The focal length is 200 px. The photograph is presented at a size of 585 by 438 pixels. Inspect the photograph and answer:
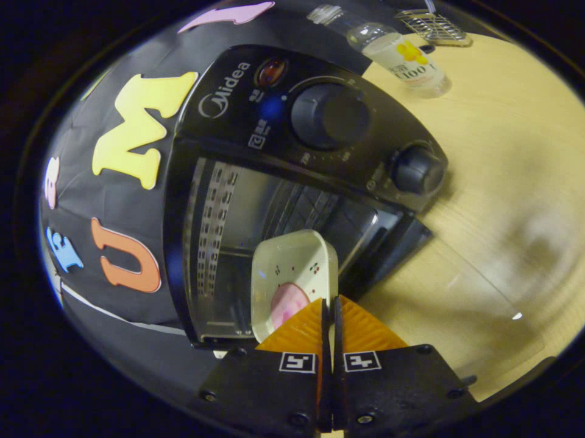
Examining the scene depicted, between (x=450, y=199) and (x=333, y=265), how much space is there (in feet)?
0.417

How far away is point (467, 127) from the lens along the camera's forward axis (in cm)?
11.3

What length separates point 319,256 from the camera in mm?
167

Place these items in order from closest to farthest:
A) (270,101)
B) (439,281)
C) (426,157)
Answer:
(270,101) → (426,157) → (439,281)

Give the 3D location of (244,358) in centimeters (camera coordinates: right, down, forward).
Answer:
(-2.5, 6.6, 6.1)

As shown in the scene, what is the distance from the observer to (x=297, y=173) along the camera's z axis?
9.4cm

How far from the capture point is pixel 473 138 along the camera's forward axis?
0.357 ft

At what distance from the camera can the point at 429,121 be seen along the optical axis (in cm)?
15.6

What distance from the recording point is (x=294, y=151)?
87mm

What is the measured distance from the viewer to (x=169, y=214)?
3.59 inches

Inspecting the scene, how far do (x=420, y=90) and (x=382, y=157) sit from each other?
0.181 meters

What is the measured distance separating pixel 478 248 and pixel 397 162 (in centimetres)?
10.6

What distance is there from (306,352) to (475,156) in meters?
0.215

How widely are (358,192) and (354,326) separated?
9.1 centimetres

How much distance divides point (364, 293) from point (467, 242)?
129mm

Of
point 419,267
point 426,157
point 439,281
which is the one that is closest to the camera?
point 426,157

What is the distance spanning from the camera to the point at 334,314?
0.109 meters

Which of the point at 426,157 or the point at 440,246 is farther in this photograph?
the point at 440,246

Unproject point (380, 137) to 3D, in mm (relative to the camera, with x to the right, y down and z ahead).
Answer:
(47, -52, 92)

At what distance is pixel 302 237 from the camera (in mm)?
183

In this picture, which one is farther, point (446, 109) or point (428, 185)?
point (446, 109)

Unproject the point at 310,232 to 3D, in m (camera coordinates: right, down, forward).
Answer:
(0.016, 0.014, 0.169)
